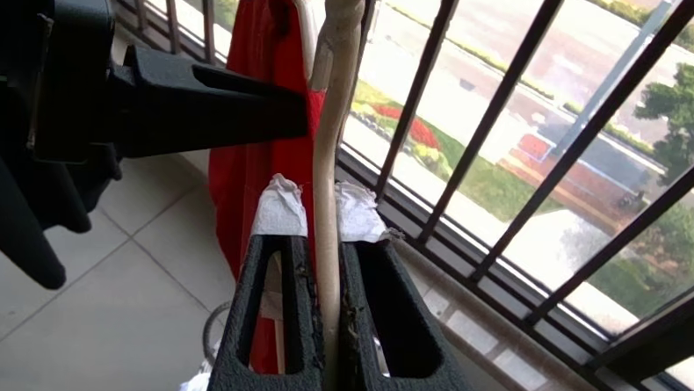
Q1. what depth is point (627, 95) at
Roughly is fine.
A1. 774 millimetres

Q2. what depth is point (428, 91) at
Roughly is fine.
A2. 1017 millimetres

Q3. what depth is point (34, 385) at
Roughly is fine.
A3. 1137 millimetres

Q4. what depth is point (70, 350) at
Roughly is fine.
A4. 1187 millimetres

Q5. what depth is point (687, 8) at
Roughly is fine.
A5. 684 millimetres

